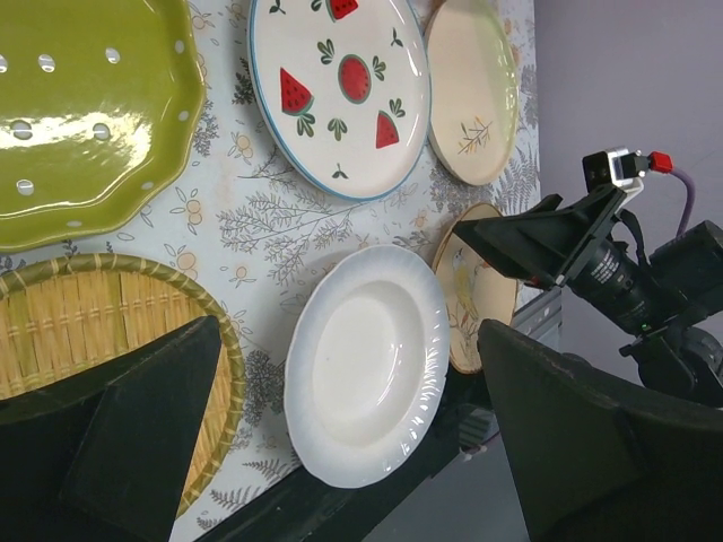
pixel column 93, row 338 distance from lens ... 0.247 meters
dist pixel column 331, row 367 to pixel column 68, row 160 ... 0.246 meters
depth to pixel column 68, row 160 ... 0.234 meters
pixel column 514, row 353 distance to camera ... 0.120 meters
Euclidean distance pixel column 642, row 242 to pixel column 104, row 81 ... 0.441 meters
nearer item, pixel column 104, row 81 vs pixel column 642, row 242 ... pixel column 104, row 81
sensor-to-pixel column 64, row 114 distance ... 0.231 meters
